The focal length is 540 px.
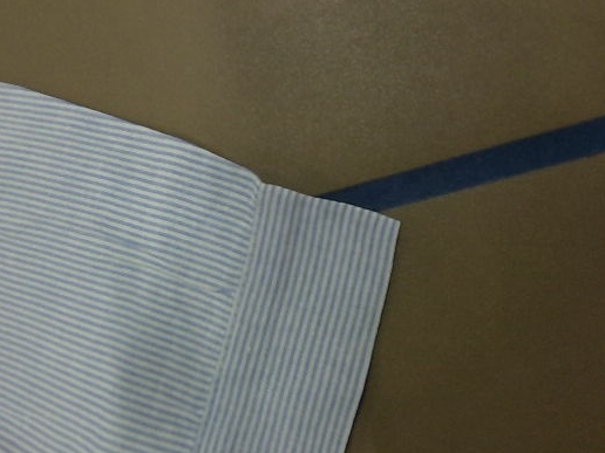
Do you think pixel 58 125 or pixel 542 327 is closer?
pixel 542 327

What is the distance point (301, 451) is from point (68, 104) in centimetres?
14.5

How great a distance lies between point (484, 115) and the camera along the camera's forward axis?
16.5cm

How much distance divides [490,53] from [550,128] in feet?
0.095

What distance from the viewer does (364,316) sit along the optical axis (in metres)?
0.165

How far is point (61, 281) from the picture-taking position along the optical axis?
187mm

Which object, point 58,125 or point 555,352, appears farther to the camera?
point 58,125

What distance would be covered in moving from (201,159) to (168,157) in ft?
0.039

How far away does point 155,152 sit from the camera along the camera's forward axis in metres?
0.185

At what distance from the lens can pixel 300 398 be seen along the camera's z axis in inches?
6.48

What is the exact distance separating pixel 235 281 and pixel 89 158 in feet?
0.231

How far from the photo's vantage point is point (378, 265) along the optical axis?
0.165 metres

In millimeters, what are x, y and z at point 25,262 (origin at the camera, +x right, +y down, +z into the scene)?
(-100, 13, 191)

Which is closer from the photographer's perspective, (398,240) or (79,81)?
(398,240)

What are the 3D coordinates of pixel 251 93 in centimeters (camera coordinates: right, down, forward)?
(-1.7, -4.5, 18.1)

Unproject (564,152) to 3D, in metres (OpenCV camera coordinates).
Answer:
(0.075, -0.021, 0.159)

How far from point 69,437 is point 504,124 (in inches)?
6.71

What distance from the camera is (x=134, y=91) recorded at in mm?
191

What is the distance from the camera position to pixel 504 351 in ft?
0.512

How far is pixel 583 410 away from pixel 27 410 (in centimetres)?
17.5

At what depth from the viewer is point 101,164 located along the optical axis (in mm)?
190
